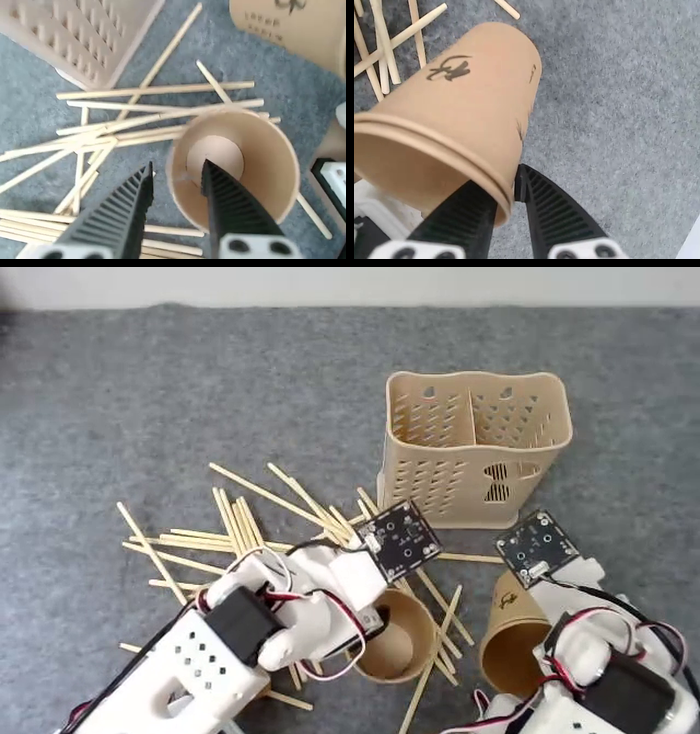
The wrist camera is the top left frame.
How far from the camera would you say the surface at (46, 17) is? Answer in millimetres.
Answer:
about 144 millimetres
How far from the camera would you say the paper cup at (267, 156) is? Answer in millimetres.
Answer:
about 171 millimetres
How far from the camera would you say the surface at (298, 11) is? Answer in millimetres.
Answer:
about 125 millimetres
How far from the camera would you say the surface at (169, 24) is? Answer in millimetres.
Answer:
about 250 millimetres
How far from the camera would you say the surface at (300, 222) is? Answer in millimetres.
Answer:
about 212 millimetres
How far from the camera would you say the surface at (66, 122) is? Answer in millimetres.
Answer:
about 253 millimetres
